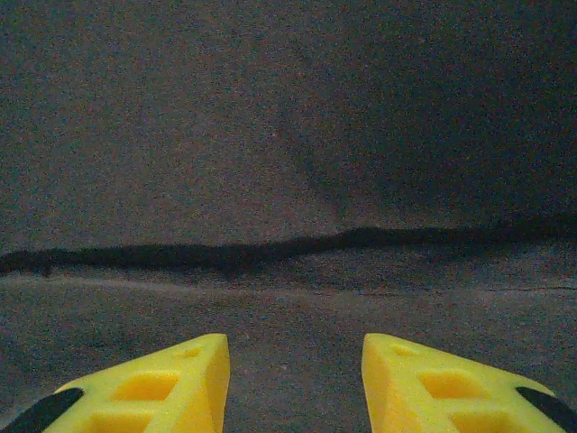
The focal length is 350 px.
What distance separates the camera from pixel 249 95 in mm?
171

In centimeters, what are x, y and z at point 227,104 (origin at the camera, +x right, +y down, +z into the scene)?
(-3.1, -5.7, 17.4)

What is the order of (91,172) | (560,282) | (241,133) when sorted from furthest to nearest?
(91,172) → (241,133) → (560,282)

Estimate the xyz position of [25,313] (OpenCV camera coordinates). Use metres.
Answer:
(-0.163, 0.057, 0.215)

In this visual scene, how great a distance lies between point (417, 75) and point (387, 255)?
3.10 inches

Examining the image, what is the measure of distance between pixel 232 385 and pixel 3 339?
157 mm

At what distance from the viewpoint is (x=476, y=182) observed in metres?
0.145

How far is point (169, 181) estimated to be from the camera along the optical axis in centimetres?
18.5

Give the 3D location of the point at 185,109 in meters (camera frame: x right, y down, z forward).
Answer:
(-0.054, -0.057, 0.181)

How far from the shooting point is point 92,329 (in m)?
0.201

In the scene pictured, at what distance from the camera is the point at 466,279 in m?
0.148

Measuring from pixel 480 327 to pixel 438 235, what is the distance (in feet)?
0.137

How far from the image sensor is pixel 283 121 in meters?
0.167

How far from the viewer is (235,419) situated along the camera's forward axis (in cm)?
18.0

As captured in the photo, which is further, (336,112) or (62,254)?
(62,254)

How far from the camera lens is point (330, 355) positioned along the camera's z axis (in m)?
0.165

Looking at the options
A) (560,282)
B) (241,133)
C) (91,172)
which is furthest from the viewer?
(91,172)

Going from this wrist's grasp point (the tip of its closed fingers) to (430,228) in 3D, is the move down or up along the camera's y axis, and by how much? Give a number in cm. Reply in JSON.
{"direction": "up", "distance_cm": 3.1}

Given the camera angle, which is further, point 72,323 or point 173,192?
point 72,323

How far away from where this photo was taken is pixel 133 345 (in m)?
0.194

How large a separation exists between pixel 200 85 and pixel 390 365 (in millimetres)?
159

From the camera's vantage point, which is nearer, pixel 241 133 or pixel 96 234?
pixel 241 133

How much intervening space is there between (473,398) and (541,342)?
10.8cm

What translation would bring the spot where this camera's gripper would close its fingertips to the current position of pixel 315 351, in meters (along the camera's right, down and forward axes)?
(0.011, 0.028, 0.074)

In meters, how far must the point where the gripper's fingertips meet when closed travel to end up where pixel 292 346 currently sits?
0.082

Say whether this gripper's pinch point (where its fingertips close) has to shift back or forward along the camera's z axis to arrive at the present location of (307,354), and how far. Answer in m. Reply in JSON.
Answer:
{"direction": "forward", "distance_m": 0.075}

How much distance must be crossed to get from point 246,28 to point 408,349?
0.160 m
